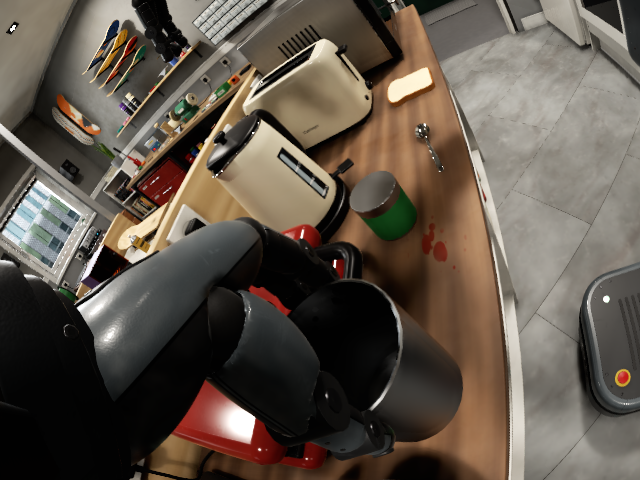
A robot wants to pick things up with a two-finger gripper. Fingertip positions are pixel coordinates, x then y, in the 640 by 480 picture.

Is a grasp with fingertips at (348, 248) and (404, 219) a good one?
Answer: No

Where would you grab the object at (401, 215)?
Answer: [[357, 223], [406, 184]]

